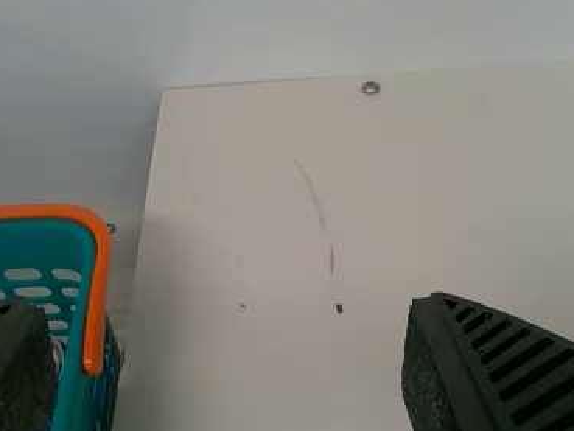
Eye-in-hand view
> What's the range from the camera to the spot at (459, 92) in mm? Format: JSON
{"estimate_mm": 483}
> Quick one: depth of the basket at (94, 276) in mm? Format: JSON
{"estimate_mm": 304}
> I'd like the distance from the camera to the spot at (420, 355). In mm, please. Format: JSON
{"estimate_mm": 109}
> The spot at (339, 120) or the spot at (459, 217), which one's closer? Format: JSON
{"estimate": "spot at (459, 217)"}
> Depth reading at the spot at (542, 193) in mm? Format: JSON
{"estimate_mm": 411}
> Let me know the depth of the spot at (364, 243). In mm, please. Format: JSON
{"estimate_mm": 391}
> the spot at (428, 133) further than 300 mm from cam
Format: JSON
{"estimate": true}
